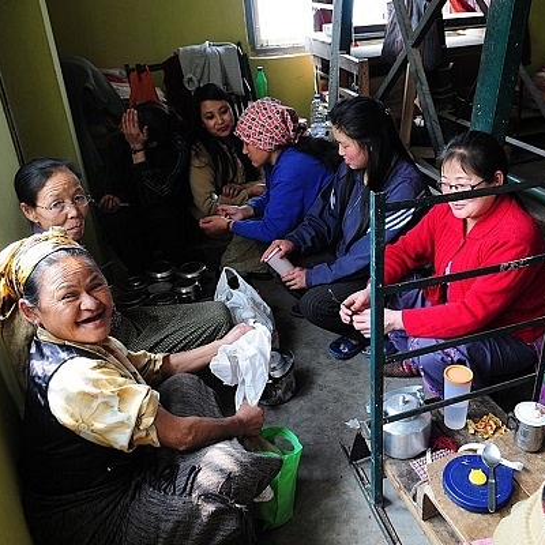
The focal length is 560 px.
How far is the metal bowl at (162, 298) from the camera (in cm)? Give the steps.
Endpoints: (149, 299), (176, 297)
True size ≈ 15.6 cm
Apparent size = √((176 - 149)² + (299 - 297)²) = 27 px
Depth = focal length × true size / apparent size = 560 × 15.6 / 27 = 323.6 cm
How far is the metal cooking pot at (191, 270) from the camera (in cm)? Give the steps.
Endpoints: (176, 271), (207, 271)
True size ≈ 18.9 cm
Apparent size = 207 - 176 = 31 px
Depth = focal length × true size / apparent size = 560 × 18.9 / 31 = 341.4 cm
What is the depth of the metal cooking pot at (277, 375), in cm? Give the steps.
Endpoints: (286, 350), (274, 406)
True size ≈ 28.6 cm
Apparent size = √((286 - 274)² + (406 - 350)²) = 57 px
Depth = focal length × true size / apparent size = 560 × 28.6 / 57 = 281.0 cm
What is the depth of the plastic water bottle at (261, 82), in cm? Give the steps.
Endpoints: (261, 66), (261, 98)
True size ≈ 30.1 cm
Apparent size = 98 - 66 = 32 px
Depth = focal length × true size / apparent size = 560 × 30.1 / 32 = 526.8 cm
